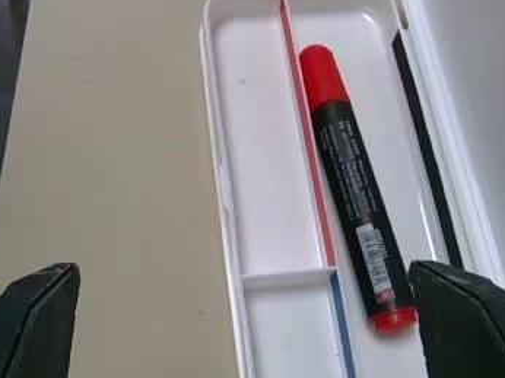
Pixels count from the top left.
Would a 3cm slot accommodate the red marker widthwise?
yes
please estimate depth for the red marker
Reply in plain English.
The red marker sits about 21.6cm away.
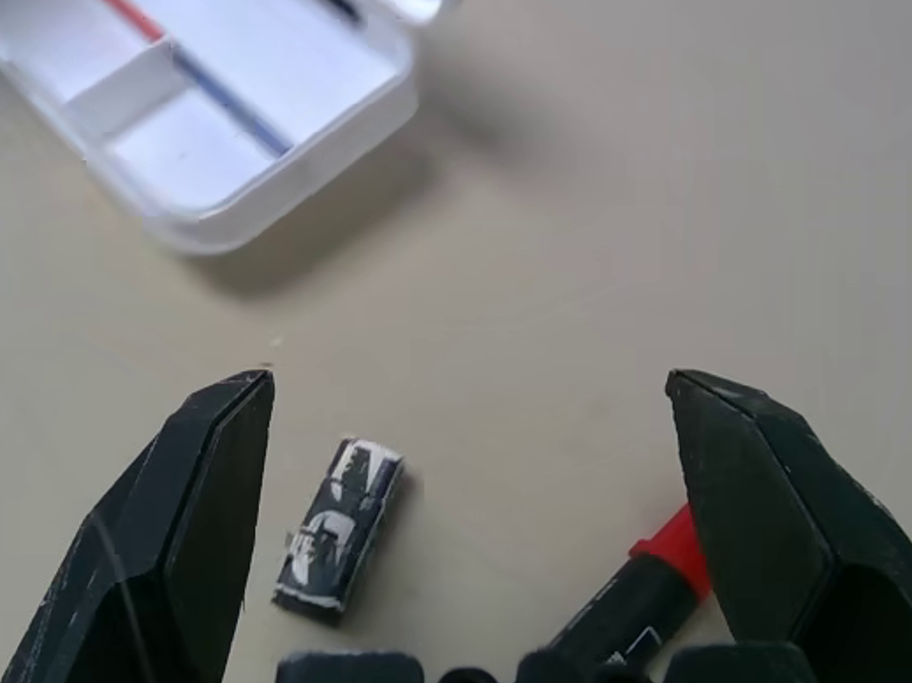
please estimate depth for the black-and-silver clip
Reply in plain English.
The black-and-silver clip sits about 15.9cm away.
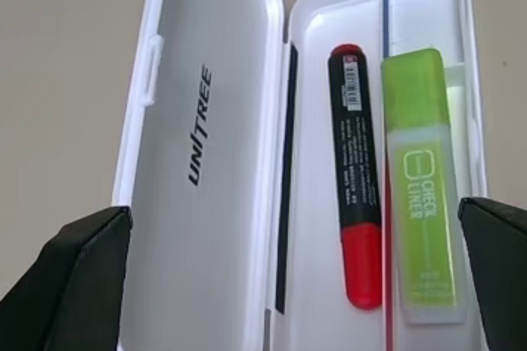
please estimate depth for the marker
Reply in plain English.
The marker sits about 24.8cm away.
